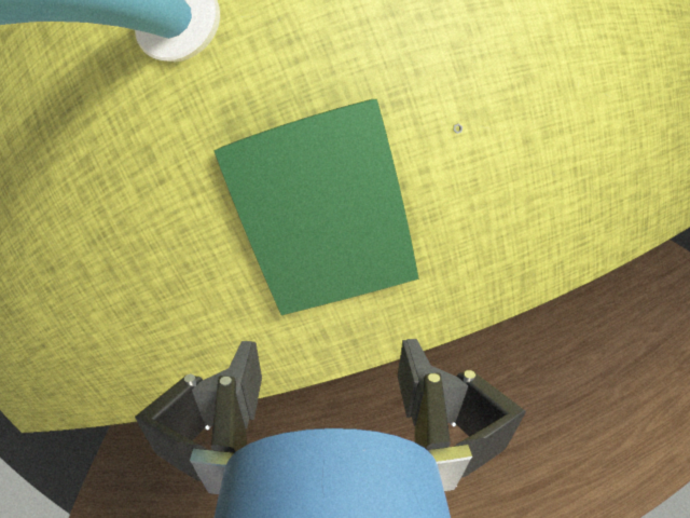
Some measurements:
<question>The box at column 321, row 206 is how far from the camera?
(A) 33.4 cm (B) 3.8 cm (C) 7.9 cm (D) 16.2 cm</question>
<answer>A</answer>
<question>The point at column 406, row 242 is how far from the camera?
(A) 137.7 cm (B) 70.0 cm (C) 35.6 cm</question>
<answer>C</answer>
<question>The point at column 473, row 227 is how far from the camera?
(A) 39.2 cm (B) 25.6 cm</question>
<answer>A</answer>
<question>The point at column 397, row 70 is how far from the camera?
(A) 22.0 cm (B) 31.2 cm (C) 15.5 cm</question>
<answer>B</answer>
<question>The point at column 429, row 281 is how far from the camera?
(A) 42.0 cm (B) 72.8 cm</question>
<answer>A</answer>
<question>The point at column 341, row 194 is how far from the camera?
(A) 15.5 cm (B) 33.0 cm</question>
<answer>B</answer>
